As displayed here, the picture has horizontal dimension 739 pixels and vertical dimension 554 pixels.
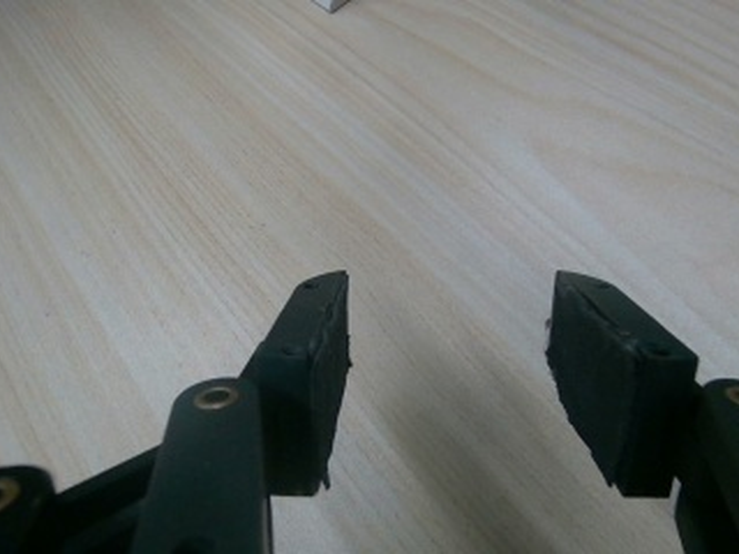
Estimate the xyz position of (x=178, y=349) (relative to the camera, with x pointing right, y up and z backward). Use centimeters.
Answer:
(-5.4, -2.1, -14.6)

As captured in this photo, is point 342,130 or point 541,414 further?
point 342,130

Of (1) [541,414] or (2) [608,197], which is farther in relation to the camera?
(2) [608,197]

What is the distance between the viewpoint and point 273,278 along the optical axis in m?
0.15

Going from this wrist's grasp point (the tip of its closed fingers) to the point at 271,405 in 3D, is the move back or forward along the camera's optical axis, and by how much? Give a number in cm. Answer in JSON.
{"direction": "back", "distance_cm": 4.2}

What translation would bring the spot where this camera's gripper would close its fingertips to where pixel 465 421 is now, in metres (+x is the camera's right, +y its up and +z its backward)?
(0.007, -0.029, -0.011)

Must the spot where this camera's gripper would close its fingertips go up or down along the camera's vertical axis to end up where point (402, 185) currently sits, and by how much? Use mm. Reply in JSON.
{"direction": "up", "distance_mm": 35}

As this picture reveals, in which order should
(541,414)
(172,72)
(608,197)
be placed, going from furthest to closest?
(172,72) → (608,197) → (541,414)

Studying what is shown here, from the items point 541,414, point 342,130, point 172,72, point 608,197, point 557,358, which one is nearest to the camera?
point 557,358

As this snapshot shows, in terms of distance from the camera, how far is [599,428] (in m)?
0.08

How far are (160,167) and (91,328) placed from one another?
59 millimetres

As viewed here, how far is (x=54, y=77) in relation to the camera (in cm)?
21.0

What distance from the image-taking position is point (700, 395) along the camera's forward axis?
0.208ft

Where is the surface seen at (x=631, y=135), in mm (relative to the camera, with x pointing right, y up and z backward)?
(80, 43, -147)

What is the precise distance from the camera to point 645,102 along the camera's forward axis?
151 millimetres

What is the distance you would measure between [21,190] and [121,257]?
0.06 m

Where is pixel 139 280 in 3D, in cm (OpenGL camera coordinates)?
(-7.0, -0.1, -15.9)

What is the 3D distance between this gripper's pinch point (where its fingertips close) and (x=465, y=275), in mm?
30

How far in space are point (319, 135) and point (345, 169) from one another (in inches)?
0.71

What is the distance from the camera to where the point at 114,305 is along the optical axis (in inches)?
6.19

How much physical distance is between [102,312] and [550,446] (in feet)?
0.44

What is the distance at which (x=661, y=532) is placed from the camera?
10.4 centimetres

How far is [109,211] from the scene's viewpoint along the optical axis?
6.84 inches

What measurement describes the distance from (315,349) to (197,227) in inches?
4.22

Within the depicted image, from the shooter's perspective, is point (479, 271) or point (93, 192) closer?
point (479, 271)

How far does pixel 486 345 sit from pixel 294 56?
13.0 centimetres

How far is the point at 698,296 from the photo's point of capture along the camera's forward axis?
0.405ft
